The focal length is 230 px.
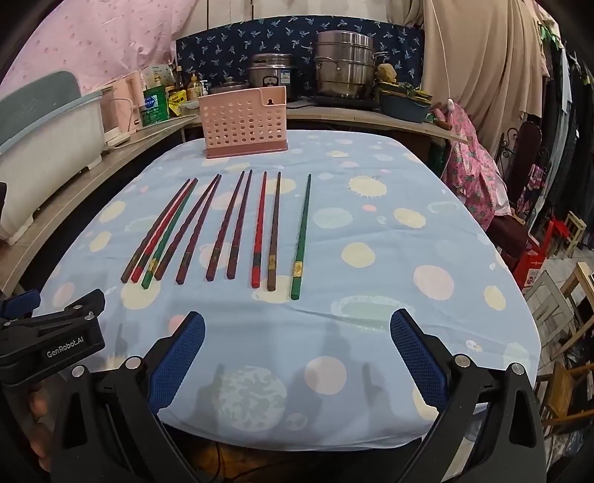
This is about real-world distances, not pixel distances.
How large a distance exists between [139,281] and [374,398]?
252 millimetres

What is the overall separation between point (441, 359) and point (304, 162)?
40.4 centimetres

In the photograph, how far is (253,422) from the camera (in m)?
0.118

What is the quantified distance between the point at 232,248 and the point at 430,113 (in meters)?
1.256

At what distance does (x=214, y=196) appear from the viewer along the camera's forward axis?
0.330 meters

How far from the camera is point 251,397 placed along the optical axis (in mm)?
132

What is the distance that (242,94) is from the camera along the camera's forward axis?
1.235 feet

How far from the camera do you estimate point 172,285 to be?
0.205 m

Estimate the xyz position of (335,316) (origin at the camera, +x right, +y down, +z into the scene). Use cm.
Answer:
(3.0, 5.4, 18.2)

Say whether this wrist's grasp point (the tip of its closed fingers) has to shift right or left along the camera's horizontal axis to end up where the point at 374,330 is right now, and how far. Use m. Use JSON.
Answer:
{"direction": "right", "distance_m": 0.060}

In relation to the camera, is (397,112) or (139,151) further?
(397,112)

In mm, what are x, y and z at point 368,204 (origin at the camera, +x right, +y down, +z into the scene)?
(96, -61, 303)

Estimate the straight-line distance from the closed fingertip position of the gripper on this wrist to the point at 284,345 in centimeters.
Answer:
5.1

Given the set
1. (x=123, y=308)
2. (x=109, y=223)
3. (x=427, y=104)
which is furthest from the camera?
(x=427, y=104)

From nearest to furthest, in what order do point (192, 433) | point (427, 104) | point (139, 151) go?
point (192, 433) < point (139, 151) < point (427, 104)

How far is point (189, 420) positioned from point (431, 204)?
39.2 cm

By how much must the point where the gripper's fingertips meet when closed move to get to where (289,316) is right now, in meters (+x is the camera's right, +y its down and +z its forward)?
(-0.009, 0.018, 0.054)

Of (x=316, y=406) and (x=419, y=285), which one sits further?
(x=419, y=285)

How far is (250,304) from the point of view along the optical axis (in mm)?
191

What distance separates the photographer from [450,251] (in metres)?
0.233

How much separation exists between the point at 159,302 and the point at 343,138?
21.85 inches

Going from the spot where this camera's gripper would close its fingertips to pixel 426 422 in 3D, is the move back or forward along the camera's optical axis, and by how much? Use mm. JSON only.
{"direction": "back", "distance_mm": 21}

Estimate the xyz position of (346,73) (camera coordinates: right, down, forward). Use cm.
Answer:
(19.3, -71.7, 72.1)

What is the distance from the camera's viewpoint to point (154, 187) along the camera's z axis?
37.1 cm

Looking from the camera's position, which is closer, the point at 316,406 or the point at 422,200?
the point at 316,406

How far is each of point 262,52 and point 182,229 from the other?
1240mm

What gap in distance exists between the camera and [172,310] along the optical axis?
0.603ft
